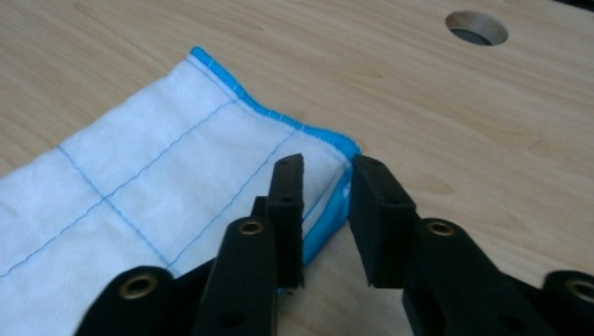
Comparing the point at 510,81 with the cloth at 142,203, the object at greater depth is the point at 510,81.
The estimated distance from the point at 142,210 to the point at 510,81 is 249 mm.
The depth of the point at 576,161 is 176 mm.
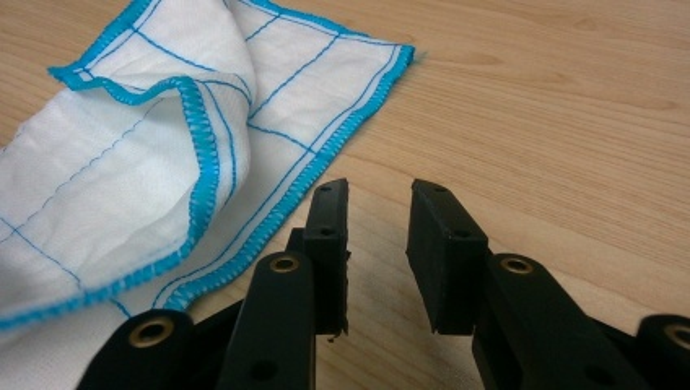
Comparing the point at 526,207 with the cloth at 122,147, the object at greater depth is the cloth at 122,147.
The estimated distance from the point at 461,51 to the cloth at 122,147 is 183 mm.
The depth of the point at 109,130 is 165 mm.
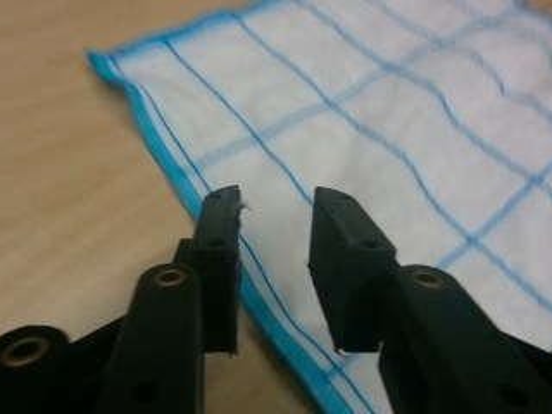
Comparing the hem at 256,285 with the point at 211,275, the object at greater depth is the hem at 256,285.
The estimated distance from the hem at 256,285 to the point at 256,183 is 47 mm.
The depth of the point at 256,183 is 162 mm.
